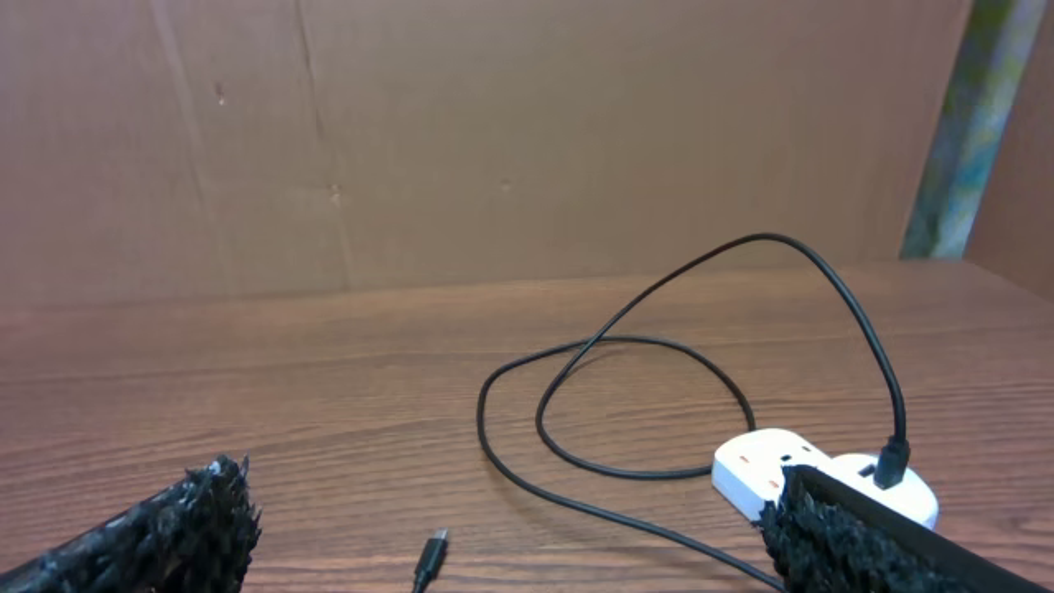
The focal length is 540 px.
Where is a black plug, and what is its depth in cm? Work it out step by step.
Location: (895, 453)
Endpoints: (885, 488), (899, 440)
Apparent size = sqrt((899 - 885)^2 + (488 - 440)^2) = 50 px
Real size: about 2.4 cm
Depth = focal length * real size / apparent size = 540 * 2.4 / 50 = 25.9 cm
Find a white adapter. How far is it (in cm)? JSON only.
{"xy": [751, 458], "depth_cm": 32.5}
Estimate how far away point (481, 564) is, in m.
0.30
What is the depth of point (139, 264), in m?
0.63
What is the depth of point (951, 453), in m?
0.35
